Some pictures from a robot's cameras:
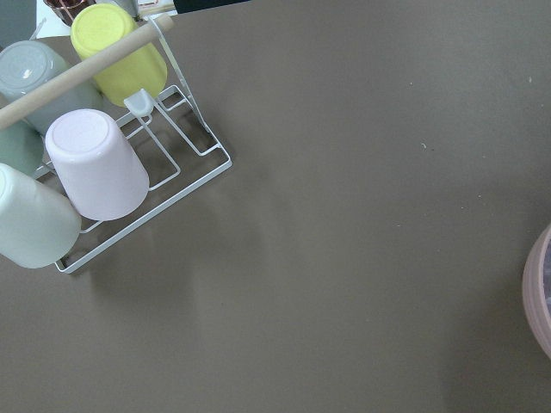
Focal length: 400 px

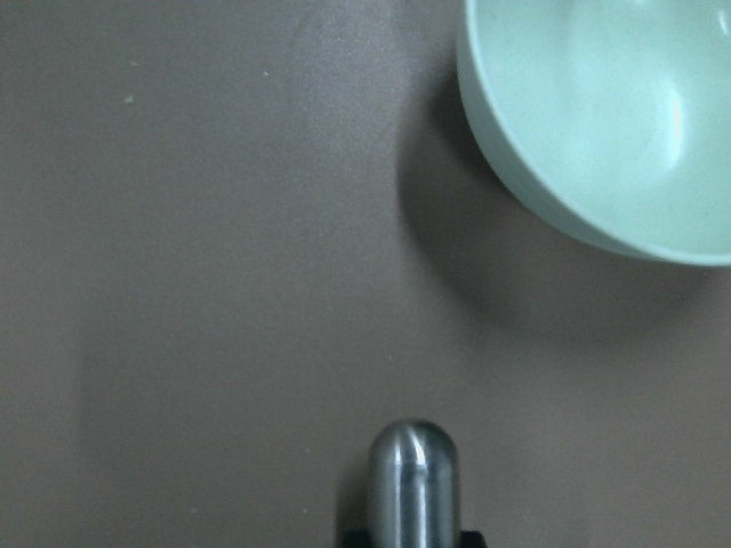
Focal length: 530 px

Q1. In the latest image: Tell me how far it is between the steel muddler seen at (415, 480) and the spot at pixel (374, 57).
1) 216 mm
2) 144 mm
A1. 2

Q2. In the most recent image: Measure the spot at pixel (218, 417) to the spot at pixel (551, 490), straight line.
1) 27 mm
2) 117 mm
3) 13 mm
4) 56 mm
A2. 2

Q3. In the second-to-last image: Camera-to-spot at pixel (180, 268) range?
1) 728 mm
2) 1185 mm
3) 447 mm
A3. 3

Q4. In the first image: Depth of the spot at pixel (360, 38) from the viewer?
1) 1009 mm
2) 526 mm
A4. 2

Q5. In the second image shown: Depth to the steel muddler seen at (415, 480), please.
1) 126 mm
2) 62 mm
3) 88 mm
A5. 1

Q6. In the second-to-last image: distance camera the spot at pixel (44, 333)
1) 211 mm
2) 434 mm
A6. 2

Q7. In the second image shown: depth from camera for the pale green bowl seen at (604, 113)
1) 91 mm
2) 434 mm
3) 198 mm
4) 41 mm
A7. 3

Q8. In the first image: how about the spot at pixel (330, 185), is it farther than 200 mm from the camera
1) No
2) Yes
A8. 2

